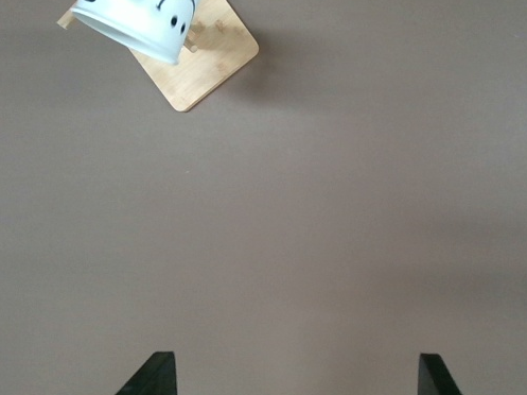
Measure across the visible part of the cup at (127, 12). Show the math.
True size ≈ 10.1 cm
Edges: (72, 12), (194, 12)
Apparent size = 194 - 72 = 122 px
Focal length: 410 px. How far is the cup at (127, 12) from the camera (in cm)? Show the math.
Depth = focal length · true size / apparent size = 410 · 10.1 / 122 = 33.9 cm
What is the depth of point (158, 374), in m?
0.134
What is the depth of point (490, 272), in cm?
64.7
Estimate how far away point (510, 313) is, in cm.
65.5
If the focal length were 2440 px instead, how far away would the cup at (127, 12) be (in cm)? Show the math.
Depth = focal length · true size / apparent size = 2440 · 10.1 / 122 = 202.0 cm
